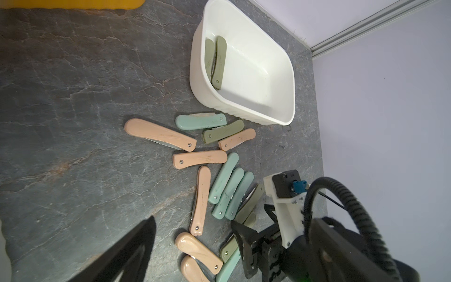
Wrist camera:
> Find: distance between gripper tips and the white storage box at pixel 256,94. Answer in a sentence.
The distance from the fingertips to the white storage box at pixel 256,94 is 0.329 m.
